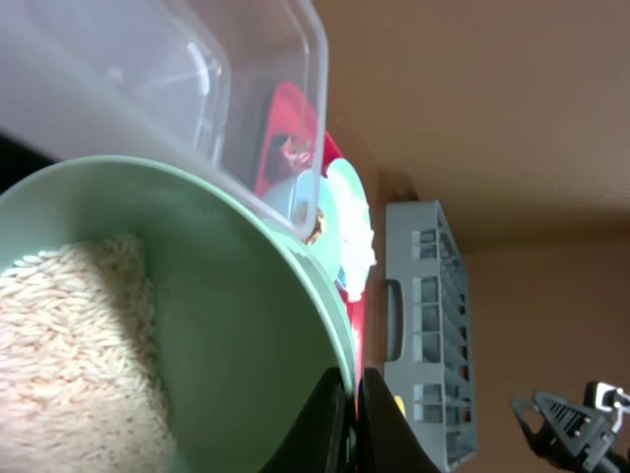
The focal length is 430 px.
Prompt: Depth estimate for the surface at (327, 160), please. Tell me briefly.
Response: Its depth is about 55.4 centimeters.

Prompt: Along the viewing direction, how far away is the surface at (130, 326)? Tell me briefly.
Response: The camera is 15.3 centimeters from the surface at (130, 326).

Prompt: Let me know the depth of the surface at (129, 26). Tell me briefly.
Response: Around 29.6 centimeters.

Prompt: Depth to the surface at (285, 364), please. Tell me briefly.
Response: It's 13.8 centimeters away.

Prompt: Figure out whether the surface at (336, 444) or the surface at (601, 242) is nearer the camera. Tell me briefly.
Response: Going with the surface at (336, 444).

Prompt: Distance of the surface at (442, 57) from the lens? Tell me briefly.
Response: It's 55.6 centimeters away.

